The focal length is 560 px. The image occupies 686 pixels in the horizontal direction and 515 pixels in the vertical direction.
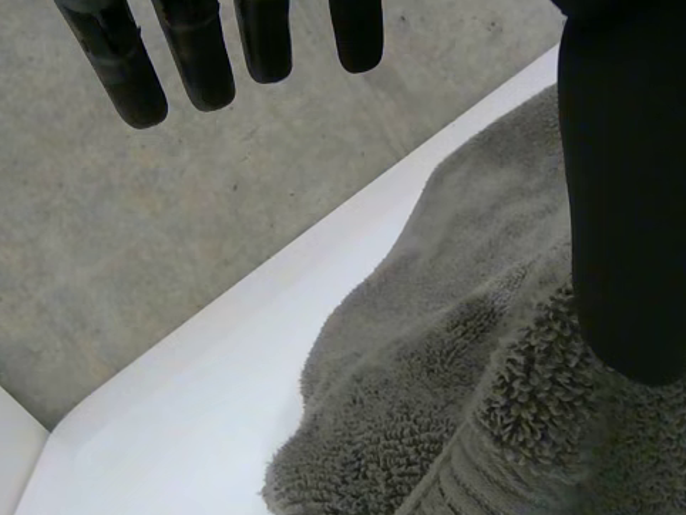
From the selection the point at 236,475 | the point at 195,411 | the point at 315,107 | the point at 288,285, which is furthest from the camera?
the point at 315,107

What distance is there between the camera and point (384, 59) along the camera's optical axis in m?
0.727

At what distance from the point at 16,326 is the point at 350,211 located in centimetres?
41.7

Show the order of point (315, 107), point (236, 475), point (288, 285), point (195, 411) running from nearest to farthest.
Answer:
point (236, 475)
point (195, 411)
point (288, 285)
point (315, 107)

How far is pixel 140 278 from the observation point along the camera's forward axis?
2.282ft

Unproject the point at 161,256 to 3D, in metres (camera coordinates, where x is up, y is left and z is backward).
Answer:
(0.001, 0.223, -0.697)

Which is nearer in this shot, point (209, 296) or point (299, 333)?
point (299, 333)

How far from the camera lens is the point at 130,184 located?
0.672m

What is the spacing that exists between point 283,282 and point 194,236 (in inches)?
6.35

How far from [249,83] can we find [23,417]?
47.2 cm

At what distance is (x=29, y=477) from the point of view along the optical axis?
589 mm

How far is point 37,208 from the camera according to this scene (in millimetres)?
650

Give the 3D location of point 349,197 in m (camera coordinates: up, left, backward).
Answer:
(0.081, -0.009, -0.748)

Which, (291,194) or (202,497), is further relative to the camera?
(291,194)

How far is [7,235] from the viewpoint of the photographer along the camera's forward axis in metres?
0.647

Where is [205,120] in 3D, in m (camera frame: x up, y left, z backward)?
(0.167, 0.166, -0.681)

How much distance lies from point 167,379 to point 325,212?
291 millimetres

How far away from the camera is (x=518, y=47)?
0.777 metres

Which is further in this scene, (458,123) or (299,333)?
(458,123)

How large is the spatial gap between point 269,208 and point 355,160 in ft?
0.427

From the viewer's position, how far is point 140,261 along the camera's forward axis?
69.2 cm

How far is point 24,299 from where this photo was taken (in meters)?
0.666

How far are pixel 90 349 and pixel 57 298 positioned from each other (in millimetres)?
74
